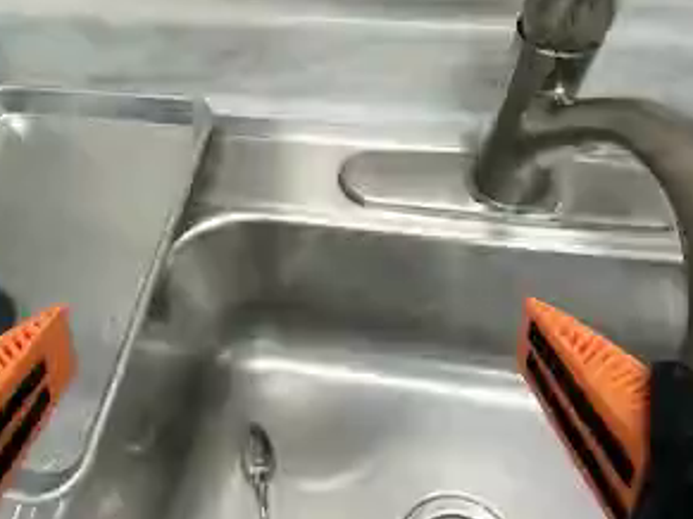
Given point (627, 194) and point (346, 346), return the one farther from the camera. -> It's point (346, 346).
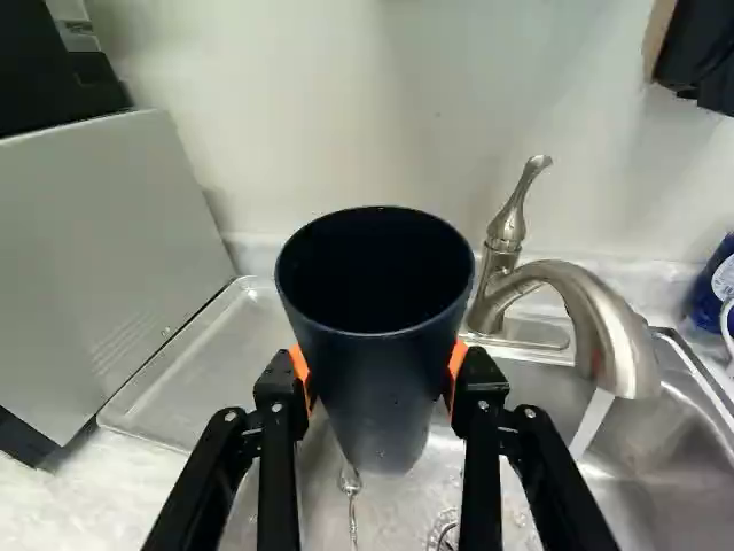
Given point (596, 43) and point (205, 35), return the one farther from the camera. -> It's point (205, 35).
